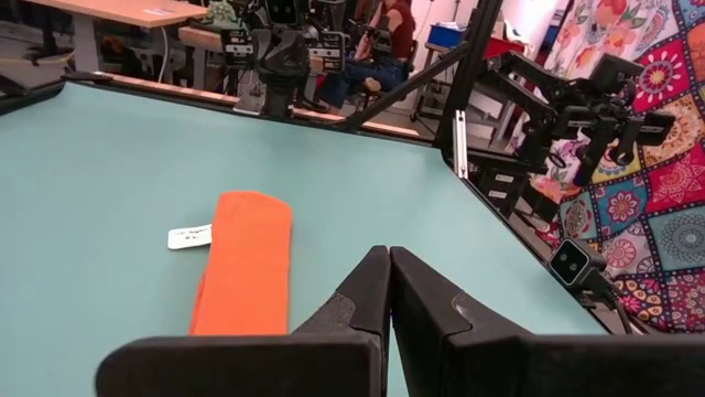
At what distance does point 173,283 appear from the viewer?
13.08 inches

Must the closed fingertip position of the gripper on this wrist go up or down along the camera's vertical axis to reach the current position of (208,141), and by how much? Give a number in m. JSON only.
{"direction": "up", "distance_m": 0.118}

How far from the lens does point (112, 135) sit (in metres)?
0.534

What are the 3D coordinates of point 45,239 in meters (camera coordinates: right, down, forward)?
(-0.293, 0.036, 0.333)

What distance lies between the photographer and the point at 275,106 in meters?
0.733

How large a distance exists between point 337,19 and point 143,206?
436mm

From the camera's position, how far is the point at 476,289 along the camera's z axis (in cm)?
42.9

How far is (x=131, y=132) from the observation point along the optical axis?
21.78 inches

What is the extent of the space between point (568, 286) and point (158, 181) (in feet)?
1.818

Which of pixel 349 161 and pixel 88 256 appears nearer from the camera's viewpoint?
pixel 88 256

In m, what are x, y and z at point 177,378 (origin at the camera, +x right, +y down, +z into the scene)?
(-0.018, 0.018, 0.036)

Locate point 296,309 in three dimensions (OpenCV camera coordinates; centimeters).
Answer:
(-5.7, 10.4, 34.3)

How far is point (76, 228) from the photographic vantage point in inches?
14.02

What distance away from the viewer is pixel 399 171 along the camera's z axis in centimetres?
68.2

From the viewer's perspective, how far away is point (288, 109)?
74.2 centimetres

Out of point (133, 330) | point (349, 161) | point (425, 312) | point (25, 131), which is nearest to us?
point (425, 312)

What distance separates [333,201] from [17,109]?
1.628 feet

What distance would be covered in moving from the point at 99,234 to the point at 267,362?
0.408 meters

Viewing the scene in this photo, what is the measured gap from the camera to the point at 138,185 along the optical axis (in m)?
0.441

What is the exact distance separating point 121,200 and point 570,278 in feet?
1.860

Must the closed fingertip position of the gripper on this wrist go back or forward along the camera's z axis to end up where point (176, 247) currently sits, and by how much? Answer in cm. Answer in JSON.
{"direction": "forward", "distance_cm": 26.2}

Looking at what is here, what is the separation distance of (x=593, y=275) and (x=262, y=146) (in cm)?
53.9

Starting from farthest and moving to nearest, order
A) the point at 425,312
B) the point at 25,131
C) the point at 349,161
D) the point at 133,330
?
the point at 349,161 → the point at 25,131 → the point at 133,330 → the point at 425,312

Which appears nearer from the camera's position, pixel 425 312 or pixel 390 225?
pixel 425 312

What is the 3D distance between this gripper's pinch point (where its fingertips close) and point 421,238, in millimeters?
393

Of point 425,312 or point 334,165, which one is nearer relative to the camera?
point 425,312

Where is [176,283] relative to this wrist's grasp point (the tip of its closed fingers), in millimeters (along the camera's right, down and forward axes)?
(-178, 59, 224)
